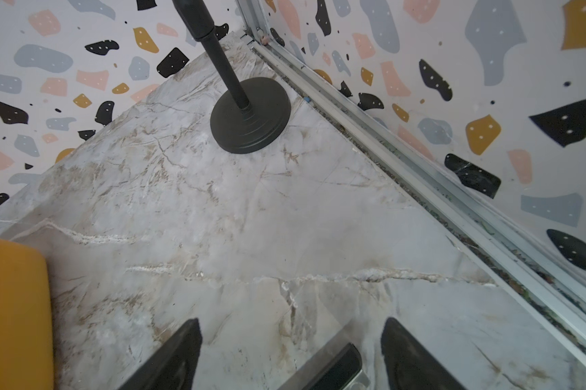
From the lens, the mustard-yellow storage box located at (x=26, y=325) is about 0.235 metres away.
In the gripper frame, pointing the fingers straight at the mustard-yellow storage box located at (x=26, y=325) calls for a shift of 0.276 metres left and 0.124 metres down.
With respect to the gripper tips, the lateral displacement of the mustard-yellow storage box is 0.276 metres left.
